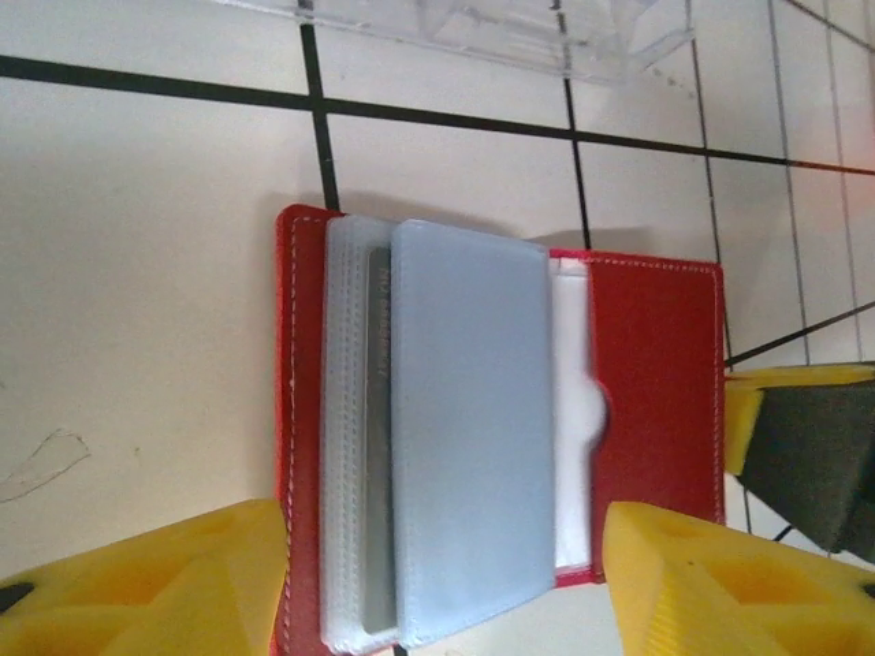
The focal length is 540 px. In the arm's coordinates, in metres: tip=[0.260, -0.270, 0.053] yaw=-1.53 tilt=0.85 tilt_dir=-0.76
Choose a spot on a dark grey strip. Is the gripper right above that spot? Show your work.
Dark grey strip: pixel (378, 477)
Spot straight below the gripper: (352, 497)
Error right in the picture ~ 0.006 m
Error up in the picture ~ 0.004 m
Picture right, in the arm's axes = (cos(yaw), sin(yaw)) = (cos(-1.53), sin(-1.53)) = (0.041, -0.999)
Picture up, in the arm's axes = (-sin(yaw), cos(yaw)) = (0.999, 0.041)
Move = error right * picture right + error up * picture up = 0.006 * (0.041, -0.999) + 0.004 * (0.999, 0.041) = (0.004, -0.006) m
New position = tip + move = (0.260, -0.270) + (0.004, -0.006) = (0.264, -0.276) m
Distance to move = sqrt(0.004**2 + (-0.006)**2) = 0.007 m
Lined up (within 0.02 m)? 0.007 < 0.02, so yes
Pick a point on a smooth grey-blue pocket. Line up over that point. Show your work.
Smooth grey-blue pocket: pixel (472, 438)
Spot straight below the gripper: (352, 497)
Error right in the picture ~ 0.031 m
Error up in the picture ~ 0.012 m
Picture right, in the arm's axes = (cos(yaw), sin(yaw)) = (cos(-1.53), sin(-1.53)) = (0.041, -0.999)
Picture up, in the arm's axes = (-sin(yaw), cos(yaw)) = (0.999, 0.041)
Move = error right * picture right + error up * picture up = 0.031 * (0.041, -0.999) + 0.012 * (0.999, 0.041) = (0.013, -0.030) m
New position = tip + move = (0.260, -0.270) + (0.013, -0.030) = (0.273, -0.300) m
Distance to move = sqrt(0.013**2 + (-0.030)**2) = 0.033 m
Lined up before moving (within 0.02 m)? 0.033 >= 0.02, so no
